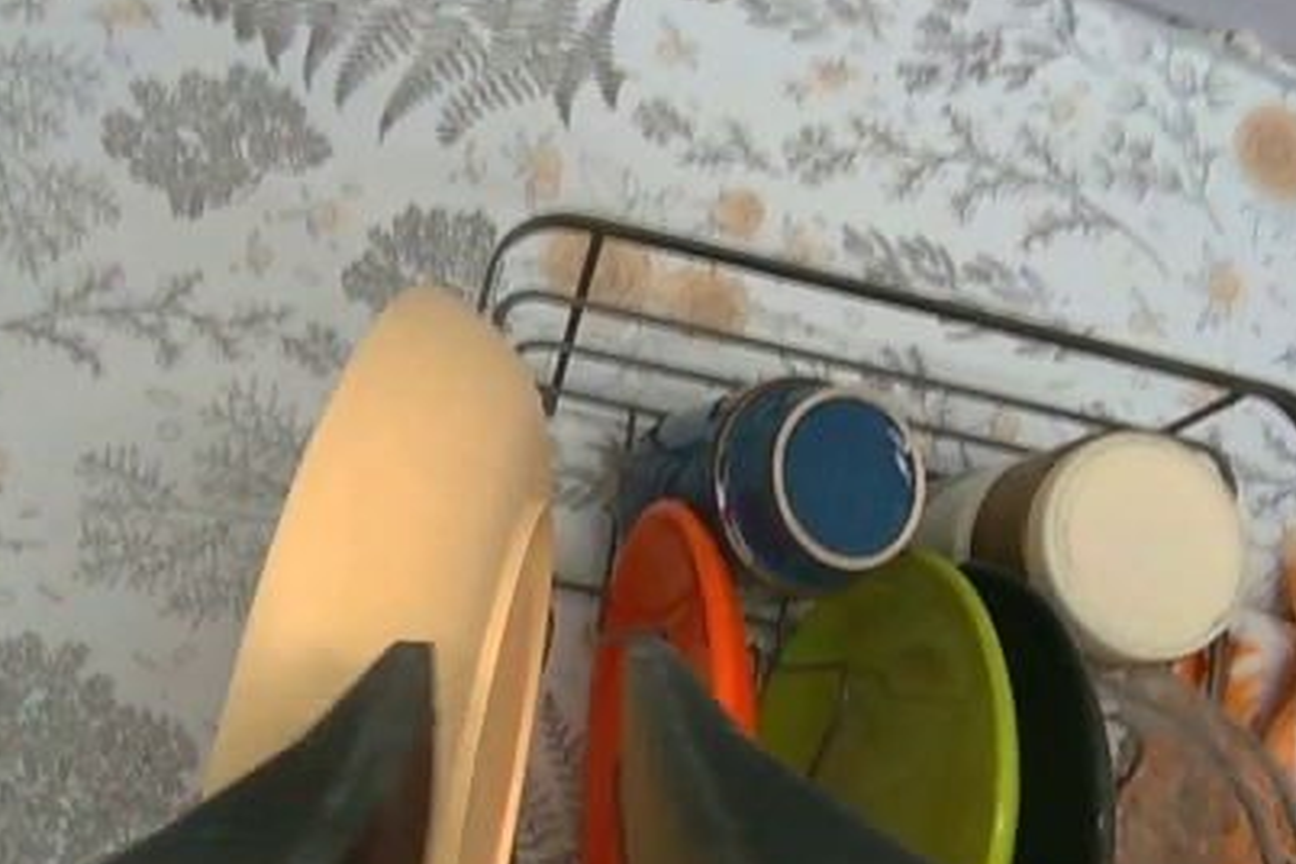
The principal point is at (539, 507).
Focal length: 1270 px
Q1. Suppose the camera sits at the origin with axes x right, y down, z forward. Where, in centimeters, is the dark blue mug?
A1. [7.0, -0.8, 33.8]

